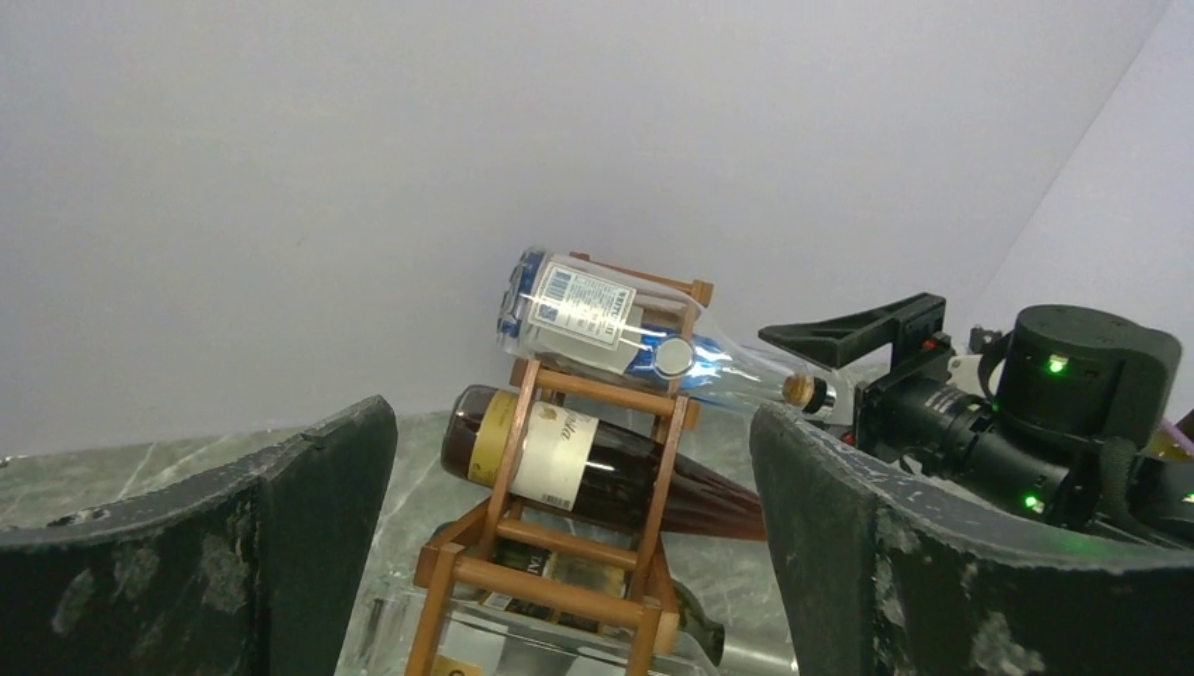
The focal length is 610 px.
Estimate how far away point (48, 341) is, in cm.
52.3
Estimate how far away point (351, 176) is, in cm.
51.7
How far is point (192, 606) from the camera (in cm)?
7.1
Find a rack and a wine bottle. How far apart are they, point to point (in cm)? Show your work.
Rack: at (458, 552), depth ≈ 30.1 cm
Wine bottle: at (590, 320), depth ≈ 43.7 cm
Gap across the image ≈ 13.6 cm
Depth gap = 43.7 - 30.1 = 13.6 cm
Straight-line distance = √(gap across the image² + depth gap²) = √(13.6² + 13.6²) = 19.2 cm
